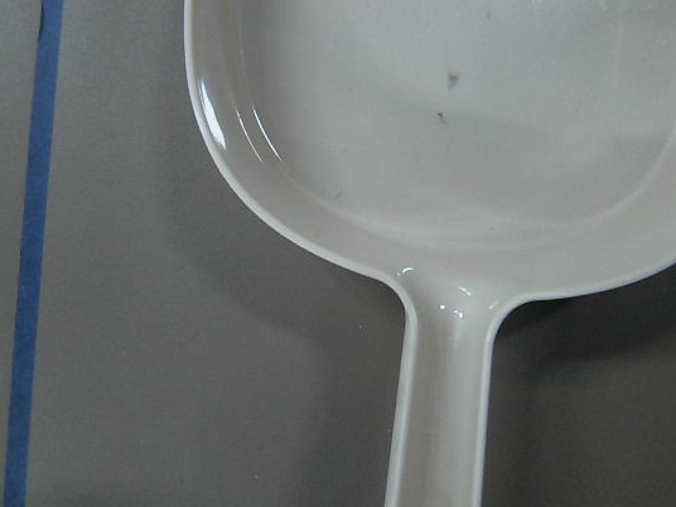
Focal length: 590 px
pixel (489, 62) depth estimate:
25.0 centimetres
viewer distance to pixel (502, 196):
25.2 centimetres
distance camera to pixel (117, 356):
26.7 centimetres
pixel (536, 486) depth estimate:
26.1 centimetres
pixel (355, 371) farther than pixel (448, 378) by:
6.2 centimetres
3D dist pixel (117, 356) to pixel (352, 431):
11.0 centimetres
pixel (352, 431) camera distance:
26.4 centimetres
